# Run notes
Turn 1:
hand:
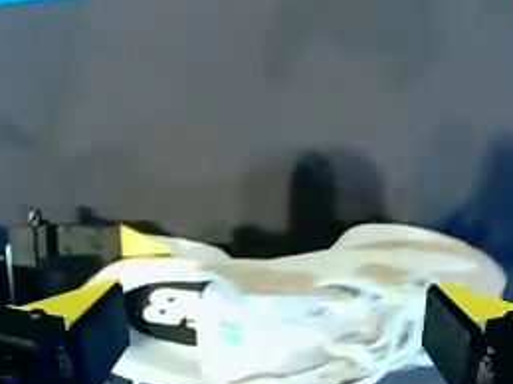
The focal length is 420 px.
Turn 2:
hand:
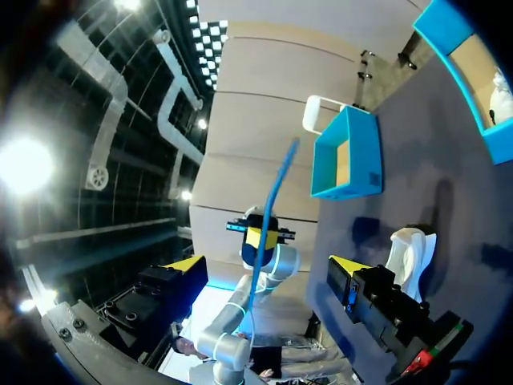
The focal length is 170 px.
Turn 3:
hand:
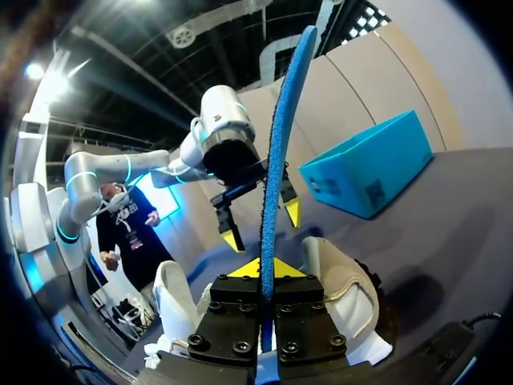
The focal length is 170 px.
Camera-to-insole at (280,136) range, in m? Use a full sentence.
The depth of the insole at (280,136) is 0.073 m.
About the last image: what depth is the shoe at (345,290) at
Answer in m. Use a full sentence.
The camera is separated from the shoe at (345,290) by 0.078 m.
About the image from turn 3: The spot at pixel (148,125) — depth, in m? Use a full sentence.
The scene depth at the spot at pixel (148,125) is 3.982 m.
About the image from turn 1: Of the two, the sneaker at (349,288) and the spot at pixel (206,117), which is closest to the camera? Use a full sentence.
For the sneaker at (349,288) versus the spot at pixel (206,117), closer to the camera is the sneaker at (349,288).
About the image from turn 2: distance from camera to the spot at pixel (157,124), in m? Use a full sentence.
The spot at pixel (157,124) appears at a camera distance of 3.617 m.
